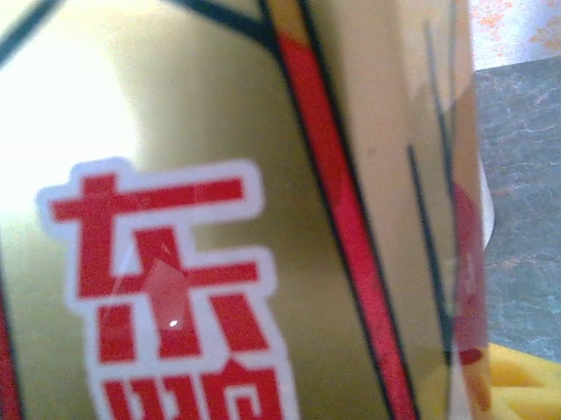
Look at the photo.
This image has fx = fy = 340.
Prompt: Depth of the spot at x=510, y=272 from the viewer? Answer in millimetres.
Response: 369mm

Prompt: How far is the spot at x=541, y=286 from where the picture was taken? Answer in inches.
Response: 13.5in

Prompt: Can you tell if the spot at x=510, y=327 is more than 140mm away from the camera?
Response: yes

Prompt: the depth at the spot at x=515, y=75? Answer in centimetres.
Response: 52.4cm

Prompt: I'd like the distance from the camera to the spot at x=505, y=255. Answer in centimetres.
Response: 38.1cm

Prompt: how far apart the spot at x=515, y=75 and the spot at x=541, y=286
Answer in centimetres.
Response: 35.0cm

